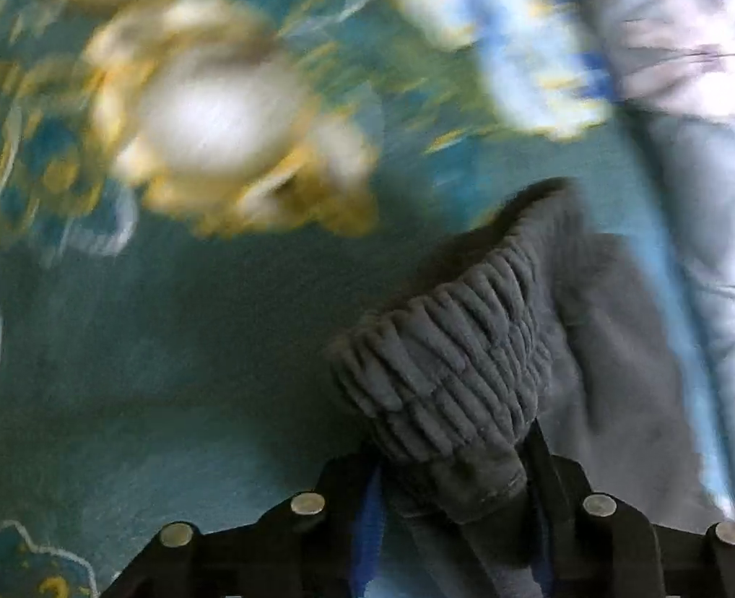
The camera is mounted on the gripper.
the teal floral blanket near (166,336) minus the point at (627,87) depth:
-11.9cm.
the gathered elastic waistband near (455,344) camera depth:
9.9cm.
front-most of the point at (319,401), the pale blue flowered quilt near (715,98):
The point at (319,401).
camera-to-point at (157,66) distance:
14.5cm.
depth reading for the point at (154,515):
13.3cm.
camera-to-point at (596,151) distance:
26.1cm.
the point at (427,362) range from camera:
9.8cm.
